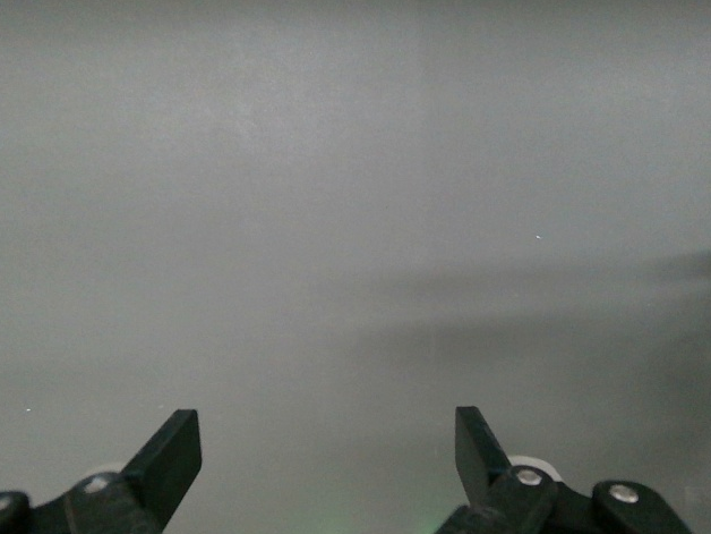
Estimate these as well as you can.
(1) Find the real distance, not the image one, between pixel <494, 312> and pixel <641, 229>. Tell me briefly.
Solution: About 8.2 inches apart.
(2) Find the real distance, not the image one, between pixel <679, 187> and pixel <365, 382>. Tell me briefly.
Solution: About 18.3 inches apart.
(3) Find the real distance, not the image one, between pixel <635, 220> and pixel <574, 338>. Tell me briefly.
Solution: About 6.6 inches apart.
(4) How far away from the viewer does pixel <641, 229> sit? Tell me briefly.
Solution: 21.4 inches from the camera.
